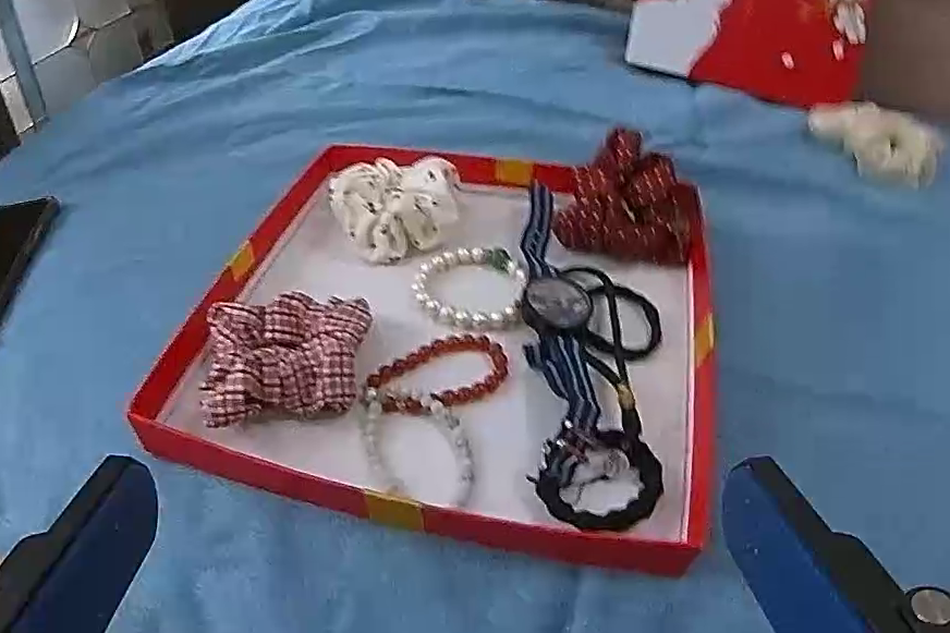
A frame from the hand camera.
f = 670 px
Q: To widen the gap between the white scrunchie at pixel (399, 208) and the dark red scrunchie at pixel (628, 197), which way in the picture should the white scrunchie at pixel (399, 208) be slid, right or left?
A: Left
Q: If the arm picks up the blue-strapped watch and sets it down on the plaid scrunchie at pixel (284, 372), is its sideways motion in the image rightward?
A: No
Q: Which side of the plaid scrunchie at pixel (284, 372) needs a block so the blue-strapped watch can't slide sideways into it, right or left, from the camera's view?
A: Right
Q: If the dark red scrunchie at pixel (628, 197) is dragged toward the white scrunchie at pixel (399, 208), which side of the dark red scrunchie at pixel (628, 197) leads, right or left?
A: Left
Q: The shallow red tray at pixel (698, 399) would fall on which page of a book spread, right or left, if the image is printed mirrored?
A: Left
